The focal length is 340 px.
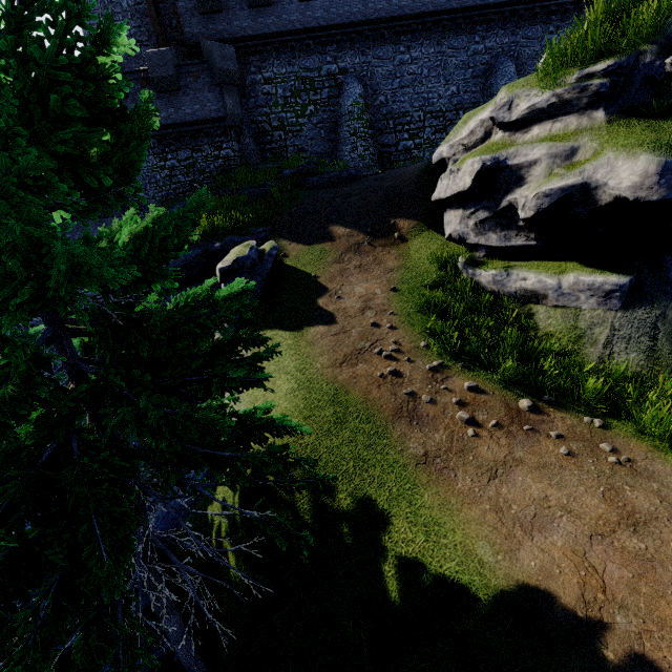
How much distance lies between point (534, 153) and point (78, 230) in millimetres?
19266

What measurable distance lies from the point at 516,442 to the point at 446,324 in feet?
14.1

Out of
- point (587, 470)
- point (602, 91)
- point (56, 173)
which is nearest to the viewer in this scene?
point (56, 173)

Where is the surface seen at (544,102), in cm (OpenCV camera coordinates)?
(532, -596, 858)

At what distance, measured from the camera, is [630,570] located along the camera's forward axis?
15.9 ft

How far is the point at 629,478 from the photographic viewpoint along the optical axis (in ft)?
20.3

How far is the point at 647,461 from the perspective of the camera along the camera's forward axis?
6488 millimetres

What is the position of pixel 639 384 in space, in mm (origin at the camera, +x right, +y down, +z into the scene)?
(7078, 1137, 7824)

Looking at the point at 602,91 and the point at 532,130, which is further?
the point at 532,130

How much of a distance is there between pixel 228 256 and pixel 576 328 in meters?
11.1

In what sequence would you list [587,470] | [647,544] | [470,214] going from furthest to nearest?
[470,214]
[587,470]
[647,544]

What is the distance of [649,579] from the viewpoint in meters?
4.71

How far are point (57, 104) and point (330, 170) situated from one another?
1898 cm

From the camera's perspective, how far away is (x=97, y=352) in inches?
169

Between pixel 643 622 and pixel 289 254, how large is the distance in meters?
14.2

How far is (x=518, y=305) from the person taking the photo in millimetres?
10438

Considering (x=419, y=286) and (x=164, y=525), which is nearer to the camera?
(x=164, y=525)

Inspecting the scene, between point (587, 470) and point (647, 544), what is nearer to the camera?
point (647, 544)

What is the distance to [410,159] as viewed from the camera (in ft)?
80.8

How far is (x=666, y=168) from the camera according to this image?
22.4ft

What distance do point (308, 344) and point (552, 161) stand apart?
26.3 feet

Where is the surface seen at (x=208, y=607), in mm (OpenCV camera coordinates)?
(-2357, 5014, 6207)

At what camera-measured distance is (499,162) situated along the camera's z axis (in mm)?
9180
